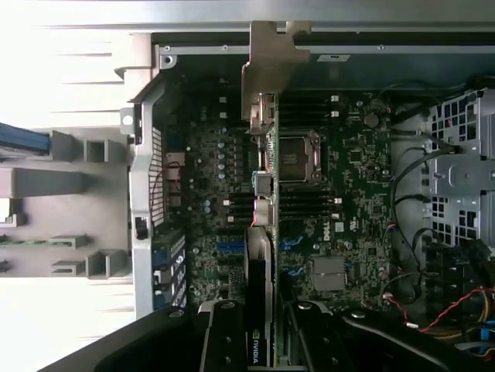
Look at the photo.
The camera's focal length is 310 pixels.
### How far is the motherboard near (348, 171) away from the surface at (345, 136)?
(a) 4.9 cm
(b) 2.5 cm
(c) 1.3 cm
a

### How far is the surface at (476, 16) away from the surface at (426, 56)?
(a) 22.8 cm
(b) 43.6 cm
a

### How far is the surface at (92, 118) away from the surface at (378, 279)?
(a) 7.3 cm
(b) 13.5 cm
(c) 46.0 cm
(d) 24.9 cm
c

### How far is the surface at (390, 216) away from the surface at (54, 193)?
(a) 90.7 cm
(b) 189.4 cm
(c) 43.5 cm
c

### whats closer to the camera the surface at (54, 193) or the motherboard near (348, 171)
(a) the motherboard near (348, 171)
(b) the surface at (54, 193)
b

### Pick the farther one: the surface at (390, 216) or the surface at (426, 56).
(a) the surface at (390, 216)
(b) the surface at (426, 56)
a

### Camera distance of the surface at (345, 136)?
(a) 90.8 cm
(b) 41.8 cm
b

